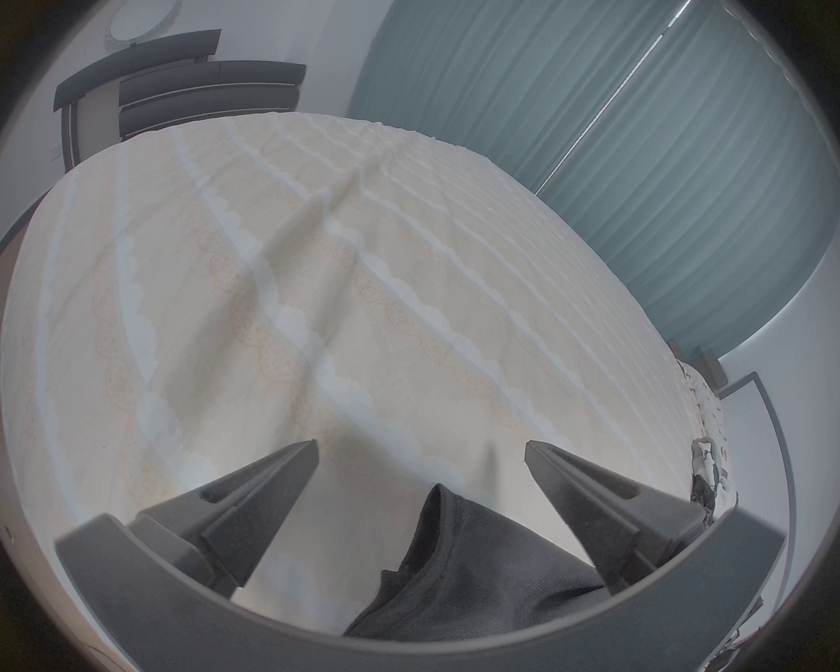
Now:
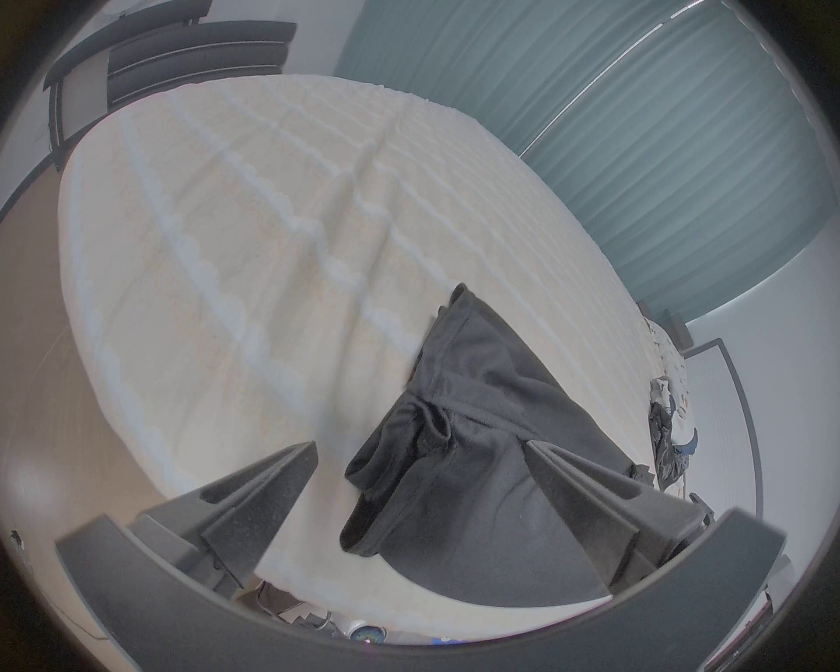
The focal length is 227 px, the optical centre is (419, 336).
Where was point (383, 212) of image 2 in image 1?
[308, 330]
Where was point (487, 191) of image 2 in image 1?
[503, 246]
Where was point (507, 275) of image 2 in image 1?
[535, 398]
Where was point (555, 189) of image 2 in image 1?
[574, 227]
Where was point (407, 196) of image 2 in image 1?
[367, 281]
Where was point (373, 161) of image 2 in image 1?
[324, 222]
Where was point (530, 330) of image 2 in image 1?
hidden
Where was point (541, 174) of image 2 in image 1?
[558, 213]
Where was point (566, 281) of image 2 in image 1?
[608, 361]
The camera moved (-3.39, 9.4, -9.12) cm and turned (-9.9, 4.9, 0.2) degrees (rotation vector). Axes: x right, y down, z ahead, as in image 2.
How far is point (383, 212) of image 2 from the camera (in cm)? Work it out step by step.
Same point in image 1: (308, 330)
Lens distortion: too large to triangulate
Depth ≈ 19.5 cm
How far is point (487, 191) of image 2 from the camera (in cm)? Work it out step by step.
Same point in image 1: (503, 246)
Lens distortion: too large to triangulate
Depth ≈ 36.3 cm
